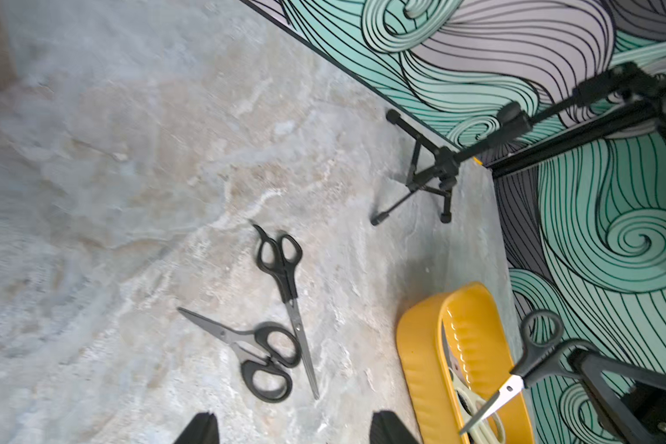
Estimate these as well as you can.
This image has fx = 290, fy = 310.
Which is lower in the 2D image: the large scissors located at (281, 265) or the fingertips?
The fingertips are lower in the 2D image.
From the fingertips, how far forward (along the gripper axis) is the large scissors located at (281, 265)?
The large scissors located at (281, 265): 18.7 cm.
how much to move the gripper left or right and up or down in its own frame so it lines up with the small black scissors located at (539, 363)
Move 23.1 cm to the right and 11.7 cm down.
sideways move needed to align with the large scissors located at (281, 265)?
Something like 1.3 cm to the left.
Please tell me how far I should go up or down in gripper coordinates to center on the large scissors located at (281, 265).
The TCP, moving up or down in the tool frame to center on the large scissors located at (281, 265), needs to go 4.3 cm down.
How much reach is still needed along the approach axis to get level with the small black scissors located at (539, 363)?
That'd be 14.3 cm.
